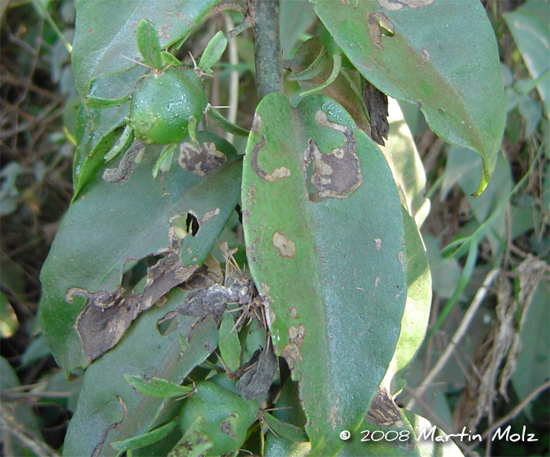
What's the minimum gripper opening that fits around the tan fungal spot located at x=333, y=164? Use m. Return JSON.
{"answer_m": 0.018}
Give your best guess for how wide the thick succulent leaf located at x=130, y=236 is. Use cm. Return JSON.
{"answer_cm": 4.3}
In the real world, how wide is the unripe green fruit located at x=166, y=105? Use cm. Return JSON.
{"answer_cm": 2.4}
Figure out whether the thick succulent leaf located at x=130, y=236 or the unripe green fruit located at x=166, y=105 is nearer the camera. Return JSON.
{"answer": "unripe green fruit"}
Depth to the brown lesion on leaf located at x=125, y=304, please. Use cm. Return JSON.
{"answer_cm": 25.8}
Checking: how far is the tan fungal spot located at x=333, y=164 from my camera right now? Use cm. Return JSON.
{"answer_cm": 23.4}
